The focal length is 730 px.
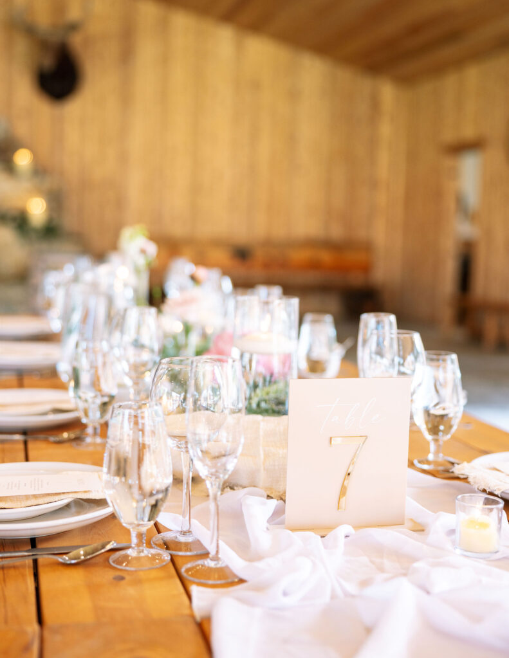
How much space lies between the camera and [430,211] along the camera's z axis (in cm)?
944

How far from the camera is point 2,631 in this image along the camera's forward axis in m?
0.62

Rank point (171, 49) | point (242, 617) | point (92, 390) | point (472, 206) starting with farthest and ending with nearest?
1. point (472, 206)
2. point (171, 49)
3. point (92, 390)
4. point (242, 617)

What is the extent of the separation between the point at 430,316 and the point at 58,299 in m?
7.53

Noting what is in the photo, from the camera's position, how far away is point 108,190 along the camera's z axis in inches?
334

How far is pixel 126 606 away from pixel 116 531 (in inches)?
6.9

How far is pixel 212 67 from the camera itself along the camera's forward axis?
8741mm

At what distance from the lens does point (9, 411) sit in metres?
1.36

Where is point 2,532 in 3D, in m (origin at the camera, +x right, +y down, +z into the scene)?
(-0.27, 0.22, 0.79)

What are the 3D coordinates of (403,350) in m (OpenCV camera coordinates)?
(0.25, 0.03, 1.21)

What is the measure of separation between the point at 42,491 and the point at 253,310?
22.5 inches

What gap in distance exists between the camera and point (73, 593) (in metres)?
0.69

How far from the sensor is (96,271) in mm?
2646

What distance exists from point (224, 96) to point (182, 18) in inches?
38.7

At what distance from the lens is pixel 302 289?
31.9ft

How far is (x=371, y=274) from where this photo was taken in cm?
1020

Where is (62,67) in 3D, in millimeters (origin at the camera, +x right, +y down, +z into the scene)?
(-2079, -2839, 7960)

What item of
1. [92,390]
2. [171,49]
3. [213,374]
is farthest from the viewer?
[171,49]

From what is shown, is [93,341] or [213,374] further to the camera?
[93,341]

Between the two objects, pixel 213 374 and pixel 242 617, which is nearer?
pixel 242 617

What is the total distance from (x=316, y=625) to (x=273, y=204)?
8903 mm

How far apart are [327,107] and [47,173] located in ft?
12.0

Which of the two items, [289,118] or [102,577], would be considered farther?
[289,118]
